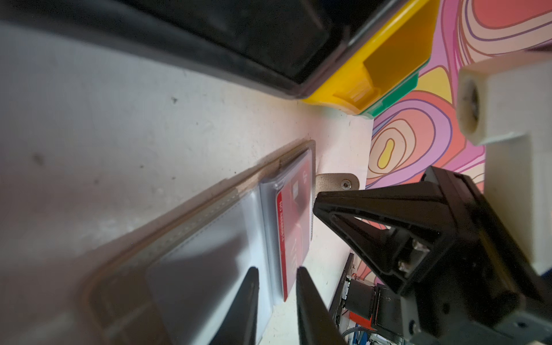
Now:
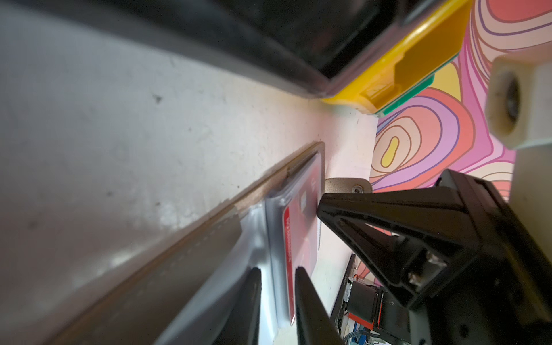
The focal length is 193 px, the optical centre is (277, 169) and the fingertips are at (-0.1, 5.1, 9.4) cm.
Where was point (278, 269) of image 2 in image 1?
[272, 246]
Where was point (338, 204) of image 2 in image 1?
[332, 201]
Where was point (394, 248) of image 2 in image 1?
[385, 241]
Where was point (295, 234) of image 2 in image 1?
[287, 218]
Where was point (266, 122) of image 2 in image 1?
[259, 120]
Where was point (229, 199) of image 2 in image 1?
[227, 180]
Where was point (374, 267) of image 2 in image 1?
[367, 258]
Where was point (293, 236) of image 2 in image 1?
[285, 218]
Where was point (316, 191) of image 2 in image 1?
[308, 183]
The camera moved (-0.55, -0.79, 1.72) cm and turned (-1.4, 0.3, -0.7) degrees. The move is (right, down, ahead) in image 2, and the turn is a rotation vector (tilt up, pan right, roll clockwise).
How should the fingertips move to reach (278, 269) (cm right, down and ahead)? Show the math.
Match in image 1: (272, 246)
Lens distortion: small
Corrected for the turn = (272, 246) rotated by (1.4, -0.3, 0.7) degrees = (270, 241)
Shift in y = 241 − 269 = -28 px
Pixels from centre = 241 − 169 = 72 px
Depth = (focal length × move down − pixels from centre × move ahead) / shift = (193 × (-0.79) − 72 × 1.72) / (-28) = (-152.47 − 123.84) / (-28) = -276.31 / (-28) = 9.9 cm
Right of the camera ≈ 0.0 cm
Down from the camera ≈ 4.8 cm
Offset = (right, down, depth) − fingertips = (0.0, 4.8, 9.9) − (-0.1, 5.1, 9.4) = (0.1, -0.3, 0.5) cm
Would the fingertips close on that exact spot? maybe
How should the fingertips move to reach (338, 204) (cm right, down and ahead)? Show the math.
Match in image 1: (332, 201)
Lens distortion: small
Corrected for the turn = (332, 201) rotated by (1.4, -0.3, 0.7) degrees = (330, 197)
Shift in x = 330 − 338 = -8 px, too small to triangulate
Depth ≈ 13.0 cm
Right of the camera ≈ 4.1 cm
Down from the camera ≈ 2.2 cm
Offset = (right, down, depth) − fingertips = (4.1, 2.2, 13.0) − (-0.1, 5.1, 9.4) = (4.2, -2.9, 3.6) cm
Would the fingertips close on that exact spot? no
